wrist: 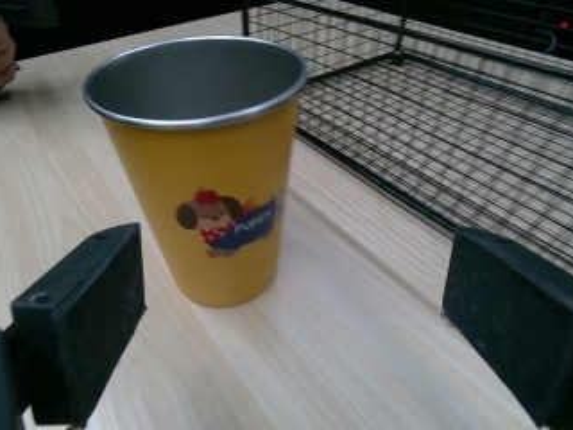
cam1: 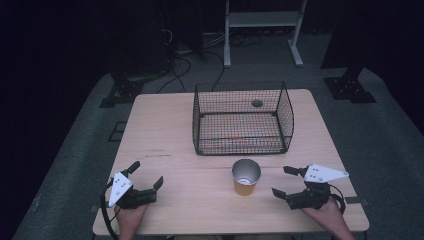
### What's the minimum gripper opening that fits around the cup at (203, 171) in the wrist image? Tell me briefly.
Roughly 6.9 centimeters.

